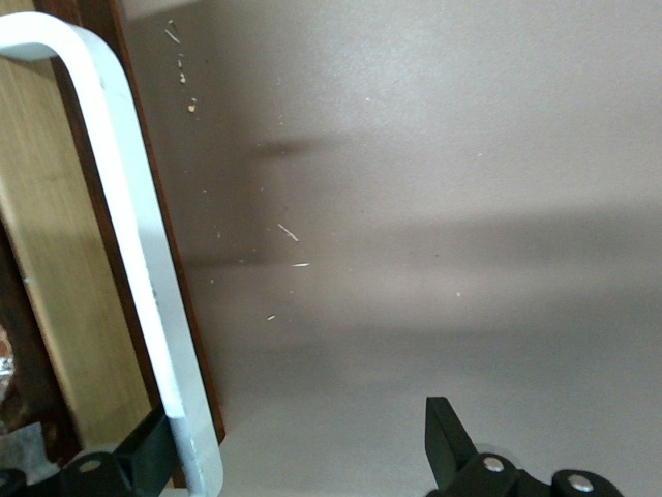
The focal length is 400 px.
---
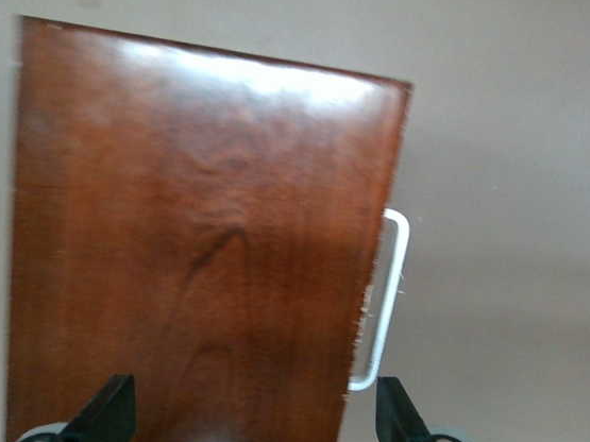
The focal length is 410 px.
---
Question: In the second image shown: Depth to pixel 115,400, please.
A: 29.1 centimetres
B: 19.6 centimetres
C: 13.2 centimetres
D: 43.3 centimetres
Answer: C: 13.2 centimetres

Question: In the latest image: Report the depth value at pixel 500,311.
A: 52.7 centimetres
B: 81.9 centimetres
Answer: A: 52.7 centimetres

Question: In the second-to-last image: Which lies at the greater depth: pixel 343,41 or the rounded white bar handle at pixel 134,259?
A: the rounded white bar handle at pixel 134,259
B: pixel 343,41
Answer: B: pixel 343,41

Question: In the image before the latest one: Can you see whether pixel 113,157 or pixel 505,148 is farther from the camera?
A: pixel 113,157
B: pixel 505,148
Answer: B: pixel 505,148

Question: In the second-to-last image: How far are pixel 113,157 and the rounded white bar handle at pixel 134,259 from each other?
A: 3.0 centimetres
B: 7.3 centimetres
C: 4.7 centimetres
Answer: A: 3.0 centimetres

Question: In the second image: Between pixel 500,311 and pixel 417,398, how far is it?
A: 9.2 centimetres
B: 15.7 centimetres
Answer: B: 15.7 centimetres

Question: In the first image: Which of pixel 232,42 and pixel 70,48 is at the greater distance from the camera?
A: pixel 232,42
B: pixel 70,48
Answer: A: pixel 232,42

